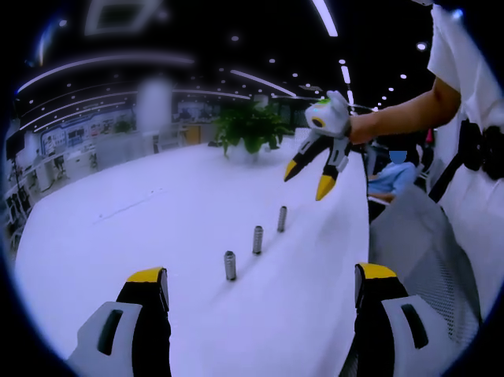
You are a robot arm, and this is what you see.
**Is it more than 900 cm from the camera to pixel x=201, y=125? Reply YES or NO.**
NO

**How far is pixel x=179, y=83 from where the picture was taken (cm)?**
Maybe 455.3 cm.

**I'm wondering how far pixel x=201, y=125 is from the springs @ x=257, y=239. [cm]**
roughly 452.2 cm

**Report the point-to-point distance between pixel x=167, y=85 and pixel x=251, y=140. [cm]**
~569.6 cm

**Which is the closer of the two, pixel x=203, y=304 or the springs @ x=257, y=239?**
That's pixel x=203, y=304.

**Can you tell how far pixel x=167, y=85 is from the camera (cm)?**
415.1 cm, roughly.

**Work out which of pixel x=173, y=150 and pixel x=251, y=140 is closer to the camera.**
That's pixel x=251, y=140.

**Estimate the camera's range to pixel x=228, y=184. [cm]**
Around 55.6 cm.

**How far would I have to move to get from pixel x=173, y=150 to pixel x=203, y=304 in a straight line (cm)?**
I get 108.7 cm.

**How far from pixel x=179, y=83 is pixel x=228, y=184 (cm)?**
~618.3 cm

